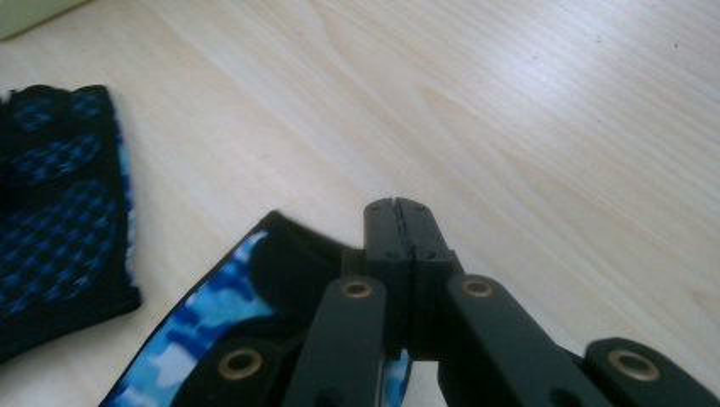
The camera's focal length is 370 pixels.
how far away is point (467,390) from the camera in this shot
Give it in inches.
Approx. 2.4 inches
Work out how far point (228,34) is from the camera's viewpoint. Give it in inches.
Approx. 7.6 inches
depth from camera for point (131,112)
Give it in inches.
Approx. 6.6 inches
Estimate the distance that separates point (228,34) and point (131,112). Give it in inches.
Approx. 2.5 inches
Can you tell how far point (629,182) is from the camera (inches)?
Approx. 7.0 inches
